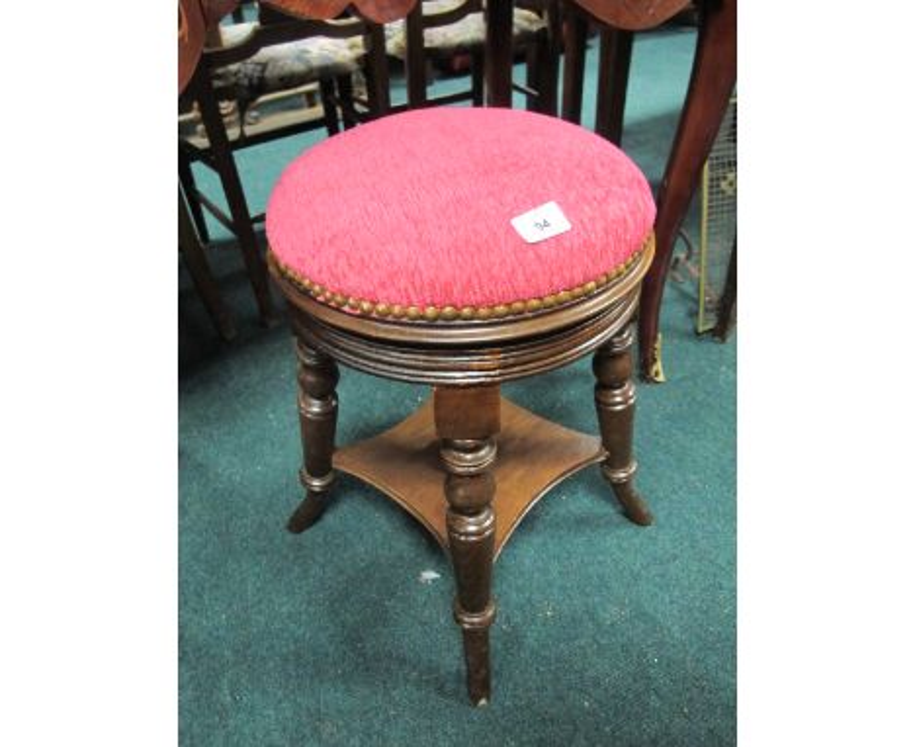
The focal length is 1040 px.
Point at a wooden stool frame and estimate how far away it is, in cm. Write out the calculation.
Location: (468, 425)
Endpoints: (304, 440), (632, 409)
Apparent span = √((632 − 304)² + (440 − 409)²) = 329 px
Actual span ≈ 32.6 cm
Distance from the camera = focal length × actual span ÷ apparent span = 1040 × 32.6 ÷ 329 = 103.1 cm
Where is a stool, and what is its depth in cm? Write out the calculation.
Location: (460, 319)
Endpoints: (454, 108), (483, 701)
Apparent span = √((483 − 454)² + (701 − 108)²) = 594 px
Actual span ≈ 53.7 cm
Distance from the camera = focal length × actual span ÷ apparent span = 1040 × 53.7 ÷ 594 = 94.0 cm
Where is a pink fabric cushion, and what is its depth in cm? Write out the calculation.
Location: (458, 210)
Endpoints: (266, 218), (650, 198)
Apparent span = √((650 − 266)² + (218 − 198)²) = 385 px
Actual span ≈ 34.1 cm
Distance from the camera = focal length × actual span ÷ apparent span = 1040 × 34.1 ÷ 385 = 92.1 cm
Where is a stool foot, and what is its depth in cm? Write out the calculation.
Location: (470, 515)
Endpoints: (466, 390), (478, 703)
Apparent span = √((478 − 466)² + (703 − 390)²) = 313 px
Actual span ≈ 30.1 cm
Distance from the camera = focal length × actual span ÷ apparent span = 1040 × 30.1 ÷ 313 = 100.0 cm
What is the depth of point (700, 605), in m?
1.249
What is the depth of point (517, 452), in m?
1.312
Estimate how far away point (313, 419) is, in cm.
119.8
